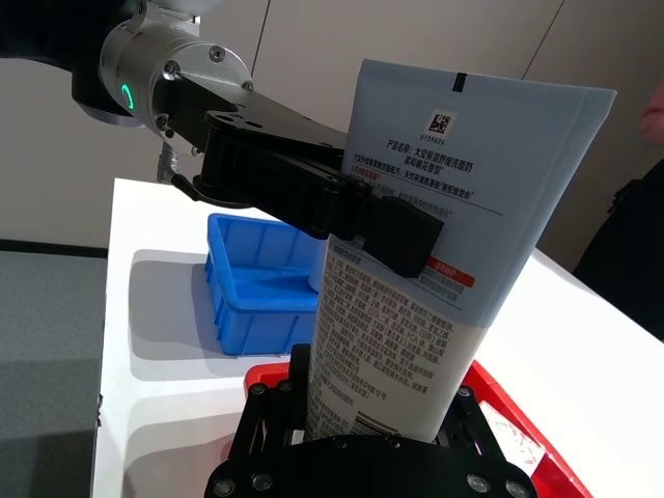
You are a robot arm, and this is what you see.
camera to the tube at (415, 322) distance pls
(in millimeters) No need to be exact.
Answer:
114
Depth of the point at (438, 377) from the viewer, in millimeters? No need to be exact.
Answer:
114
Which sits further from the lens, the point at (254, 427) or the point at (70, 305)?
Answer:
point at (70, 305)
